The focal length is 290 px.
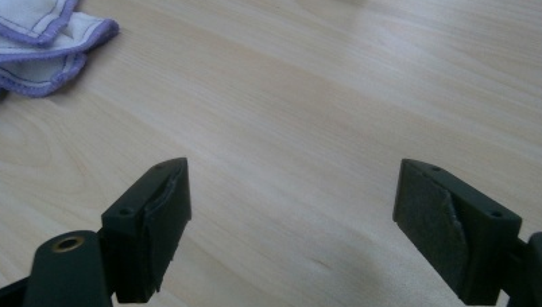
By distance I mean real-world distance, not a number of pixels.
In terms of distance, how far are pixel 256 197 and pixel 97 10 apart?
7.84 inches

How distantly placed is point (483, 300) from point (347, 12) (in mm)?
190

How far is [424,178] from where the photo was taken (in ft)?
0.27

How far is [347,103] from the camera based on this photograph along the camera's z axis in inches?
6.47

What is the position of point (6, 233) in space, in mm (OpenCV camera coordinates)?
(-125, 38, 135)

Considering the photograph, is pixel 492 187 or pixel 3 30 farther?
pixel 3 30

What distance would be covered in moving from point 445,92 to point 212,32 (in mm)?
151

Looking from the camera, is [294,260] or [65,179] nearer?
[294,260]

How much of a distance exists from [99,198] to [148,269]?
0.09 meters

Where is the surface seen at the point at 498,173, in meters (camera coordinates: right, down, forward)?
(0.107, 0.009, 0.139)

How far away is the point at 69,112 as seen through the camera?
170 mm

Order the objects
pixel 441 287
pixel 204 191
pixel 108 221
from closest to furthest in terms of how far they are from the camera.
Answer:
pixel 108 221 < pixel 441 287 < pixel 204 191

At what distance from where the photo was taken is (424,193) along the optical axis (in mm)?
84

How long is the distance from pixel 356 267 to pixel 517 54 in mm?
164

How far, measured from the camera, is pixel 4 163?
0.506 feet

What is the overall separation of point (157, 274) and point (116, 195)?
0.09m

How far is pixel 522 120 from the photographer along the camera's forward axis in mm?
153

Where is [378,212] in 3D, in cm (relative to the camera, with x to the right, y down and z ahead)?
(4.8, 2.6, 13.2)

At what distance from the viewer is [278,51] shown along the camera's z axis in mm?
188

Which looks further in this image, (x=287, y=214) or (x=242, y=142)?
(x=242, y=142)

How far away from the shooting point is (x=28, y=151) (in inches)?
6.20

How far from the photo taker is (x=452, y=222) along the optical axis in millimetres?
73

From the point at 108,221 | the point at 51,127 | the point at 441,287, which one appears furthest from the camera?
the point at 51,127
